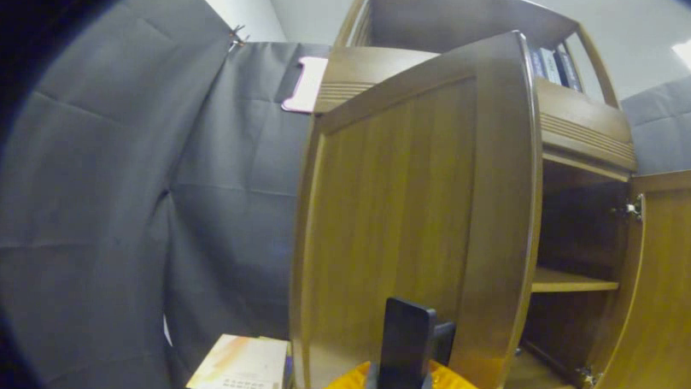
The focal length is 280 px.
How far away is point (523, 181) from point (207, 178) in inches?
40.93

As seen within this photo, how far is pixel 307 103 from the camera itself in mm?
1096

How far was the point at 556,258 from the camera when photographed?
0.538 meters

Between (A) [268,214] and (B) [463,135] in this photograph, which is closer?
(B) [463,135]

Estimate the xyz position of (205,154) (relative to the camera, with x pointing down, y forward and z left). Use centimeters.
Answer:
(-19.6, 97.0, 55.4)

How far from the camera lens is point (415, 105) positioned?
196 millimetres

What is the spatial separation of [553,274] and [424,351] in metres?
0.533

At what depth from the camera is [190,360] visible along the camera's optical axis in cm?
72.9

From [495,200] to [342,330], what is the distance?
0.200m

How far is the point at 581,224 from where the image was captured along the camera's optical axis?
0.459m

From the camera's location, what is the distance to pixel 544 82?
357 mm

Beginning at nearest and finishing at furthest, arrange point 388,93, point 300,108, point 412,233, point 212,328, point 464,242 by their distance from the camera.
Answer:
point 464,242
point 412,233
point 388,93
point 212,328
point 300,108

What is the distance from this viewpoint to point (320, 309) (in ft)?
0.934

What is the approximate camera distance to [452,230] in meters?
0.146

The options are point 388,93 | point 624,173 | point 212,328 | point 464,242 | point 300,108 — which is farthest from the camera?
point 300,108

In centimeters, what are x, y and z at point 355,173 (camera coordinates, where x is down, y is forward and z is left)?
(-2.2, 25.9, -0.9)

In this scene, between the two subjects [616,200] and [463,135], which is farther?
[616,200]

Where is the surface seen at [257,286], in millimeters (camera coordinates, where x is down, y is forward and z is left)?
(353, 883, 324)

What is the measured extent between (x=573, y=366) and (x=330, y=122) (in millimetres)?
720

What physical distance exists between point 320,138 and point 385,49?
0.730 feet

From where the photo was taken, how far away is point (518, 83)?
116 millimetres

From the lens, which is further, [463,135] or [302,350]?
[302,350]
